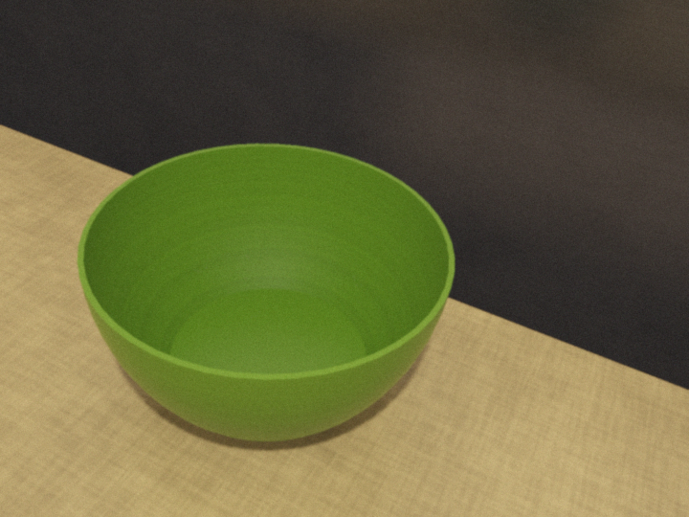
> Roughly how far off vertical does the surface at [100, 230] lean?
4°
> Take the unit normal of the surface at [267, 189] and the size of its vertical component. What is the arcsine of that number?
14°
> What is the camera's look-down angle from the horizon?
39°
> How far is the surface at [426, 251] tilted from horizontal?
81°
